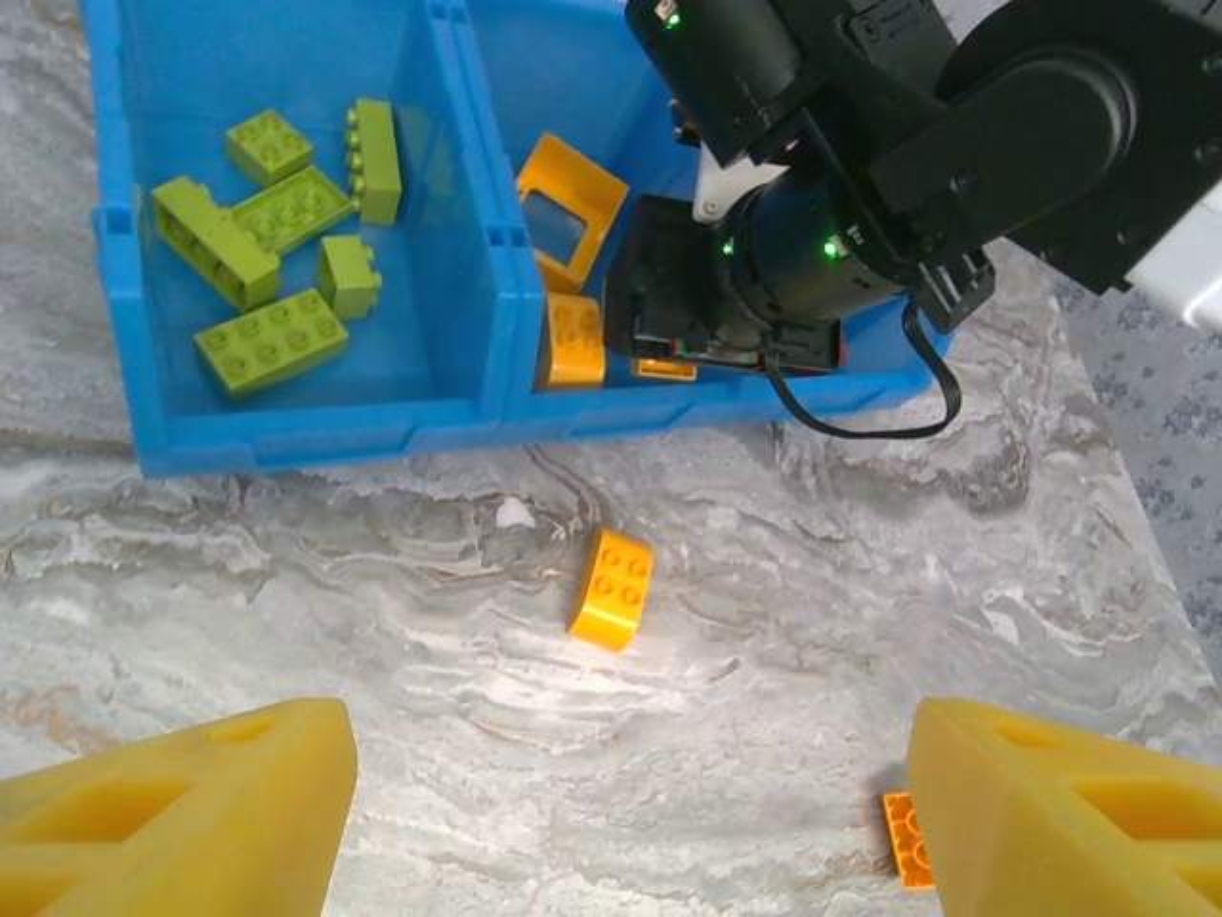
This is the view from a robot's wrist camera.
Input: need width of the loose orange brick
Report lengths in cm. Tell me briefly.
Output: Looks like 3.4cm.
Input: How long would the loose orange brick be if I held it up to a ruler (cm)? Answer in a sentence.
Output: It's 6.0cm long.
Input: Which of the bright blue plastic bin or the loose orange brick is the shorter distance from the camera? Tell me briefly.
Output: Closer: the bright blue plastic bin
